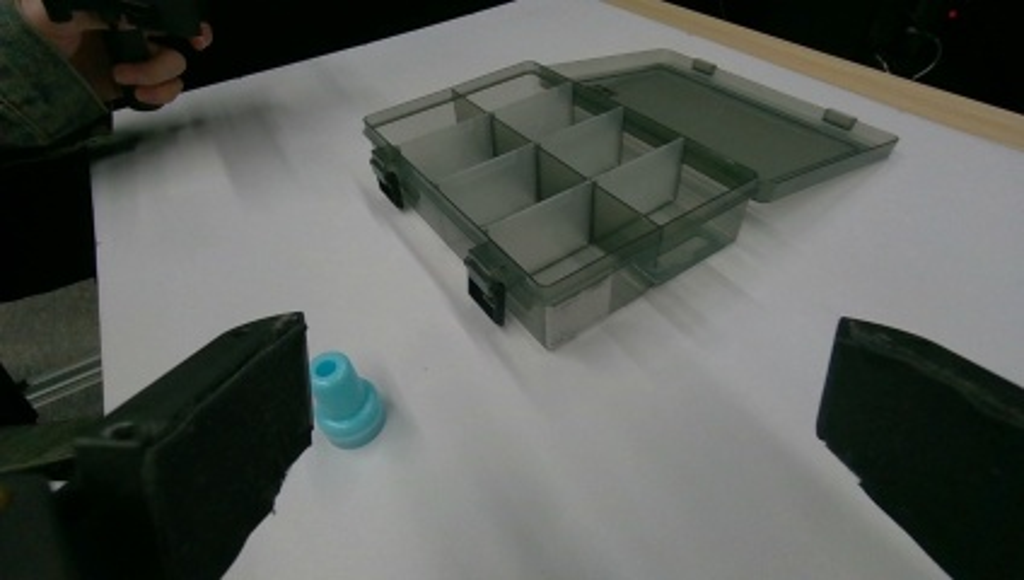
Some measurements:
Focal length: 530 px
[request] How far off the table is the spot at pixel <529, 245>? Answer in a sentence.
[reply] Its height is 2.0 cm.
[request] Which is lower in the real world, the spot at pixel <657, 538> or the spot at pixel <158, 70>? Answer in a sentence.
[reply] The spot at pixel <657, 538> is lower.
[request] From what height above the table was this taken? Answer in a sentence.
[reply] It's 18.9 cm up.
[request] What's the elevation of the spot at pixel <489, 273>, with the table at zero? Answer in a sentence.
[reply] It's 3.1 cm up.
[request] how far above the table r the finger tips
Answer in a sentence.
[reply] The drop is 10.4 cm.
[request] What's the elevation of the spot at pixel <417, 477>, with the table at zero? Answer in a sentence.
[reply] Its height is 0.0 cm.
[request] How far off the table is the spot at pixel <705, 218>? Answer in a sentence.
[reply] Its height is 3.5 cm.
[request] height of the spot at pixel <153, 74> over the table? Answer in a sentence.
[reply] It's 5.8 cm up.
